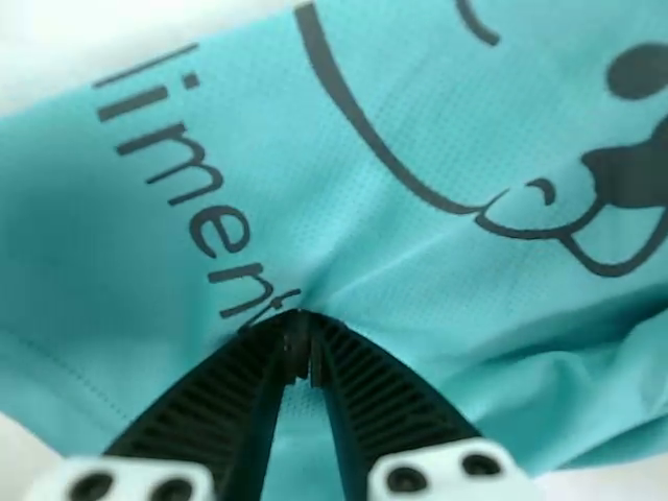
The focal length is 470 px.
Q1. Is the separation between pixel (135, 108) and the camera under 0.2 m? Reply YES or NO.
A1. YES

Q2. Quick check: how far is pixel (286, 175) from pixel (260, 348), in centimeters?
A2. 4 cm

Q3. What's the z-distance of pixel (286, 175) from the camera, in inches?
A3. 4 in

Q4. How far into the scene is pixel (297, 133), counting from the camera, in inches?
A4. 4 in

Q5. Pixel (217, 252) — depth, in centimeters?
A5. 11 cm

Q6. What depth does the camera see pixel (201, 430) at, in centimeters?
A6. 8 cm

